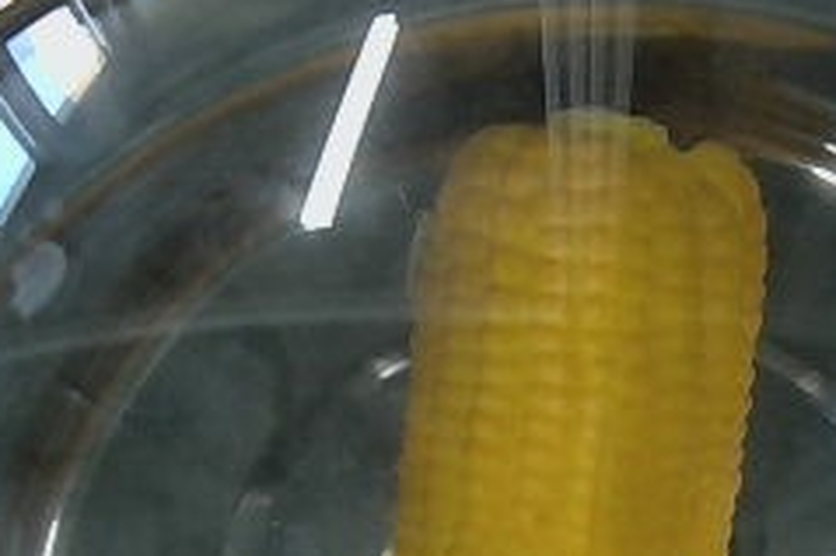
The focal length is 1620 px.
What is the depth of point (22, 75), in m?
0.188
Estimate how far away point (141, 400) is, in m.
0.254
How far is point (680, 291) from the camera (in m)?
0.223
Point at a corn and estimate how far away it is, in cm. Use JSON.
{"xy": [582, 449], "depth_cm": 22.2}
